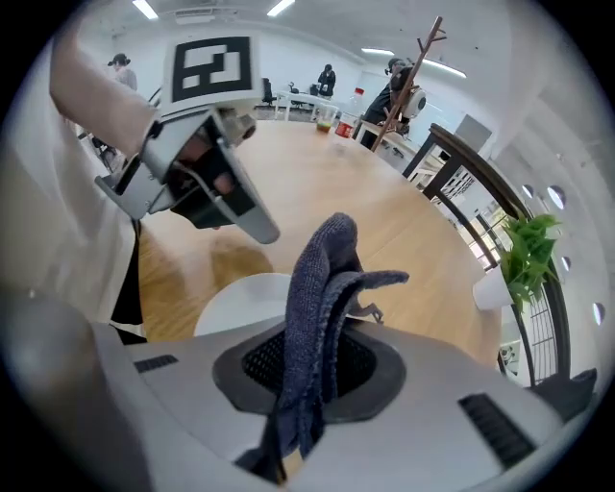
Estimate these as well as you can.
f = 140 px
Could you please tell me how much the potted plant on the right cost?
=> Sorry, the photo can't tell me that.
Compare the depth of the plate at [235, 303] and the point at [321, 297]; which is closer to the camera? Answer in a sentence.
=> Of the plate at [235, 303] and the point at [321, 297], the shallower in depth is the point at [321, 297].
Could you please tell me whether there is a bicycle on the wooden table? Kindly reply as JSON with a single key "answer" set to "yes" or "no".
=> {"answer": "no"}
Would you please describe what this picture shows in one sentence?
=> A gripper holds a dark blue knitted fabric item above a wooden table with a white round object on it, while another hand-held device with a square black-and-white marker is on the left, a green plant is on the right, and people are in the background of a bright room.
What depth does the camera see the surface at [233, 327] at? A rough figure will do. Answer in a sentence.
=> From the lens, the surface at [233, 327] is about 123 millimetres away.
From this vantage point, how far off is the surface at [431, 201]? A rough figure will do. Answer in a sentence.
=> The surface at [431, 201] sits 550 millimetres from the camera.
